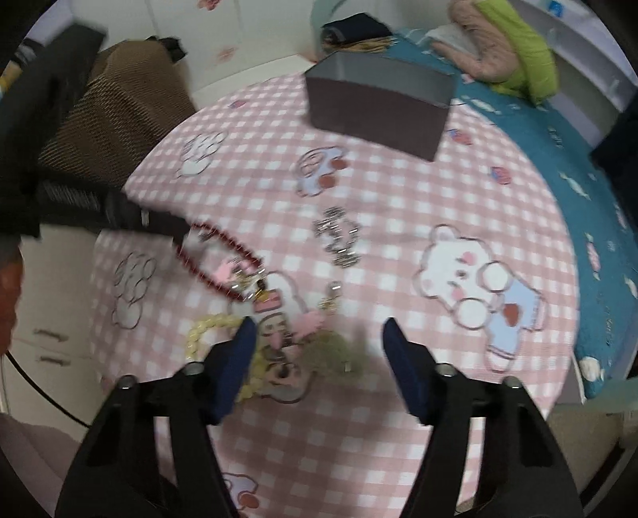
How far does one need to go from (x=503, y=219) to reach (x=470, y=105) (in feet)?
2.785

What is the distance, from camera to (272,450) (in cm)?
13.2

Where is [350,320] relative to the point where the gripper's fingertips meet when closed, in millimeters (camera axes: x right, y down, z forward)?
(21, 5, 35)

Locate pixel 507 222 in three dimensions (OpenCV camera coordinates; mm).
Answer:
(178, -35, 181)

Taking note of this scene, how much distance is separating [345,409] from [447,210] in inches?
7.01

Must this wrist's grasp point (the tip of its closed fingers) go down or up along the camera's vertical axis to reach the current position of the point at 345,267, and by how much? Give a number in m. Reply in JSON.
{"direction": "up", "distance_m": 0.030}

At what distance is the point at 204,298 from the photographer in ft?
0.591

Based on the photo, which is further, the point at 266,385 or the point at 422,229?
the point at 422,229

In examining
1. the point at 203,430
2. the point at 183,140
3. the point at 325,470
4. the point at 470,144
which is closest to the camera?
the point at 203,430

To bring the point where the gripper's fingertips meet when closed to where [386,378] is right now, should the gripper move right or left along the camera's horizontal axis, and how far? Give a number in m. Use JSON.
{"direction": "right", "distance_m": 0.044}

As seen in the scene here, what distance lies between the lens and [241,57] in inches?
36.30

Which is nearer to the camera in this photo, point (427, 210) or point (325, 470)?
point (325, 470)

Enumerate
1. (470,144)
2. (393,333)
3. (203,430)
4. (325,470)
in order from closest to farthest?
1. (203,430)
2. (393,333)
3. (325,470)
4. (470,144)

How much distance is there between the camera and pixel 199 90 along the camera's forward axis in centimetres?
95.7

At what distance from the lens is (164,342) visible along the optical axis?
168 mm

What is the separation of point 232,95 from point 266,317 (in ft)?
1.111

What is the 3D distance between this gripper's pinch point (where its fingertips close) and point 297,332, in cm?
4.1

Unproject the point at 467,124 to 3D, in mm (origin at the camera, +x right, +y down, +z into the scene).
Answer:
(191, -172, 237)

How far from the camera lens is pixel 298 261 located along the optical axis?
7.29 inches

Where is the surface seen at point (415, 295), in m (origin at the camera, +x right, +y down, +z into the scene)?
(0.069, 0.026, 0.166)

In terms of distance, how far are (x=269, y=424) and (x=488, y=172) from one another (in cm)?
30.4

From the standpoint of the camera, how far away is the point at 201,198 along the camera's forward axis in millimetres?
222

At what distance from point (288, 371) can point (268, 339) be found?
0.027 meters

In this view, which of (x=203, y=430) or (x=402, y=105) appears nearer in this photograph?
(x=203, y=430)

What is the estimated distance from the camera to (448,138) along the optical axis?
22.7 centimetres

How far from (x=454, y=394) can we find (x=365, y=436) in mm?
104

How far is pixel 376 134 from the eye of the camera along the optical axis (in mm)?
216
